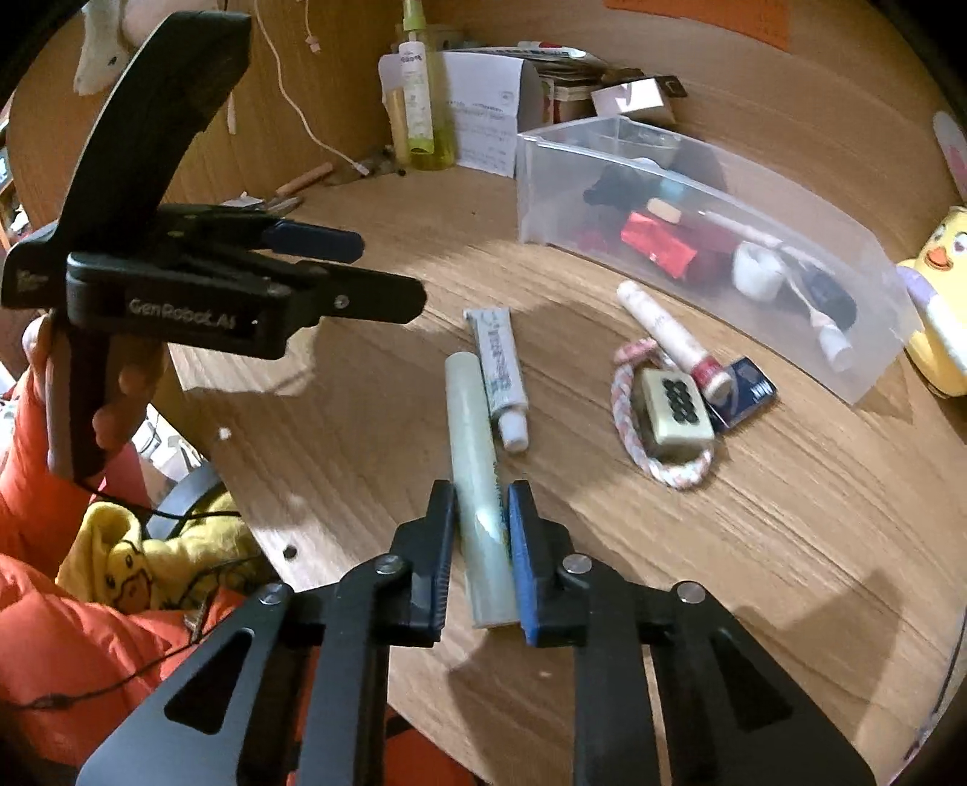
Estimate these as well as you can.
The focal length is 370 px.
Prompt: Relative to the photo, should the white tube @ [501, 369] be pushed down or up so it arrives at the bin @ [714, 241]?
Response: up

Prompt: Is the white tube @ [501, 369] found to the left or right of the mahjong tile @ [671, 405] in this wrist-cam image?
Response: left

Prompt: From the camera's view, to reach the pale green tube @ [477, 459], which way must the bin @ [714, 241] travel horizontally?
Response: left

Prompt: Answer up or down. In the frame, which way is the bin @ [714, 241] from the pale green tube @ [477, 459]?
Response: up

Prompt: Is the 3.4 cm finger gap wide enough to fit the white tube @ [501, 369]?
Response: yes

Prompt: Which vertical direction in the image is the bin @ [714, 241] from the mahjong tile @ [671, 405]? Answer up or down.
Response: up

